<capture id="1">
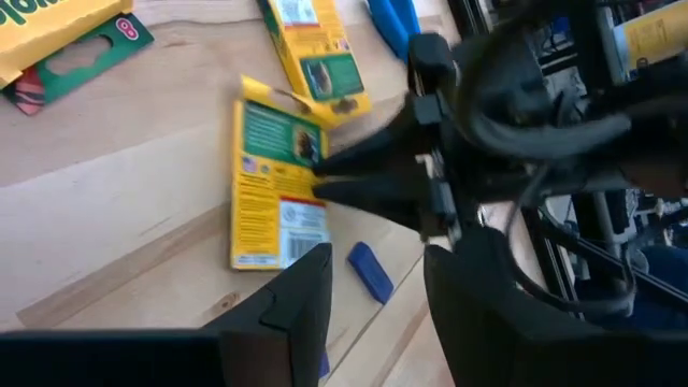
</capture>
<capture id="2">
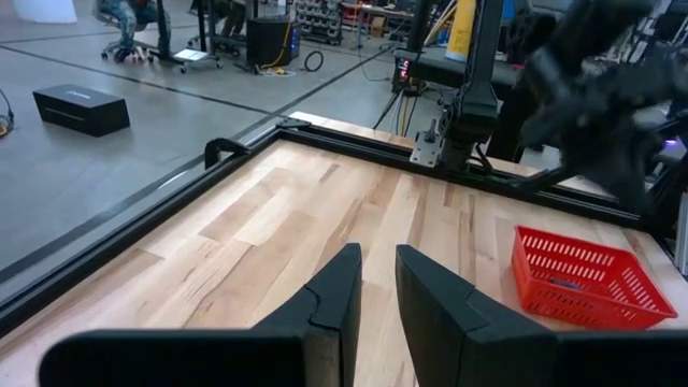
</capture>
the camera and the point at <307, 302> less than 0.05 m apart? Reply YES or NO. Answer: NO.
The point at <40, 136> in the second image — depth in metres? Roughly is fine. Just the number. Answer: 2.31
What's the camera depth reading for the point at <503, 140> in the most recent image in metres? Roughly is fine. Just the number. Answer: 0.98
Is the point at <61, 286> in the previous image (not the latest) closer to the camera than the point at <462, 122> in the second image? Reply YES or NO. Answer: YES.
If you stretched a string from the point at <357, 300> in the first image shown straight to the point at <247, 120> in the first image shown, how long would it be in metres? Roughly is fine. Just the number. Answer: 0.15
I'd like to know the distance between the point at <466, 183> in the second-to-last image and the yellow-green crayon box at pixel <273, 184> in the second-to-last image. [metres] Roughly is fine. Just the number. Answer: 0.11
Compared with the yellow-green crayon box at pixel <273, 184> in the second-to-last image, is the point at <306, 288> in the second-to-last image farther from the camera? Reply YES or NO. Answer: NO.
